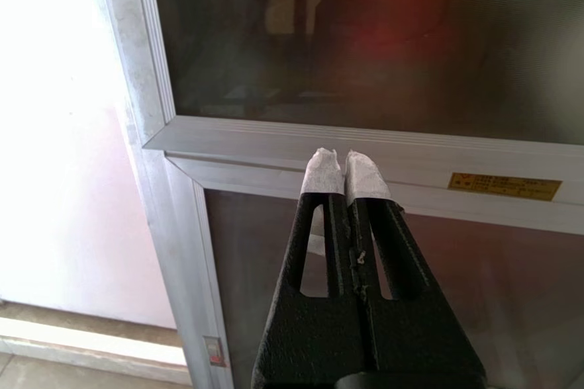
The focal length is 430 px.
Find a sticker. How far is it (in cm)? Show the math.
Location: (514, 186)
Opposite edges: (450, 182), (556, 191)
Size in pixels = √((556 − 450)² + (191 − 182)²) = 106 px
True size ≈ 8.4 cm
Depth = focal length × true size / size in pixels = 430 × 8.4 / 106 = 34.1 cm
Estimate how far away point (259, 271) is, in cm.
48.3
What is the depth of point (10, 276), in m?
0.997
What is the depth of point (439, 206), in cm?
37.6
